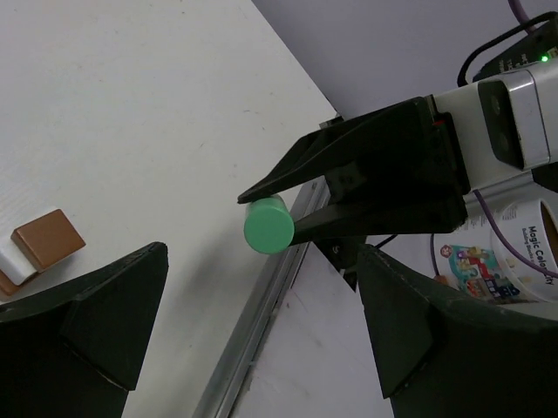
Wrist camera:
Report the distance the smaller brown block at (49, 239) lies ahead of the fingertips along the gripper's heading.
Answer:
3.9 cm along the approach axis.
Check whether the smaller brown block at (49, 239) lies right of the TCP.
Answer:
no
